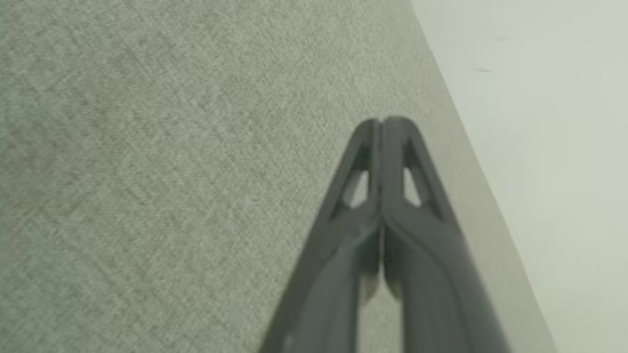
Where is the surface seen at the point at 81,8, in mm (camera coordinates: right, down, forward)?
(-71, -52, 175)

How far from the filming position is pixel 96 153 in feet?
0.573

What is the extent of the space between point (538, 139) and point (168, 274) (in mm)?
585

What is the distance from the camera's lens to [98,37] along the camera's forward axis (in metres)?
0.179

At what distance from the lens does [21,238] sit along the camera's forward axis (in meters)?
0.152

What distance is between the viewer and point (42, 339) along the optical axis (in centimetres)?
15.3

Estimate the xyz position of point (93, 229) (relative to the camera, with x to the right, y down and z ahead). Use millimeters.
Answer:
(-63, 15, 169)

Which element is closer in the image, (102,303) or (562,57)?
(102,303)

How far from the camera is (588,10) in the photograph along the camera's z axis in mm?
571

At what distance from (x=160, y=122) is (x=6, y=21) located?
57mm

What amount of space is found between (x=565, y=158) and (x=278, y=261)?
0.552m

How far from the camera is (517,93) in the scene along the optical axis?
641 mm

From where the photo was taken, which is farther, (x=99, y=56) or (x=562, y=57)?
(x=562, y=57)

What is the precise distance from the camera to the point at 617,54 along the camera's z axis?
0.589m

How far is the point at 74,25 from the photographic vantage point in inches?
6.78

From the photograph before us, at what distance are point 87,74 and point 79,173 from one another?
30mm

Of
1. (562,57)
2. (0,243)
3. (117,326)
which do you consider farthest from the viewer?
(562,57)

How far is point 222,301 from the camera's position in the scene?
0.683 ft

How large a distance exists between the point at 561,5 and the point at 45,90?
562 mm

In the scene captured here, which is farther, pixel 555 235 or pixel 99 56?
pixel 555 235

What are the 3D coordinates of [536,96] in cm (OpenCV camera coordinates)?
(26.6, -9.5, 64.0)

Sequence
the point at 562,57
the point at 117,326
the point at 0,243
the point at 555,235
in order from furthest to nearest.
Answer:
1. the point at 555,235
2. the point at 562,57
3. the point at 117,326
4. the point at 0,243

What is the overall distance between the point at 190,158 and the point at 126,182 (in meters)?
0.030
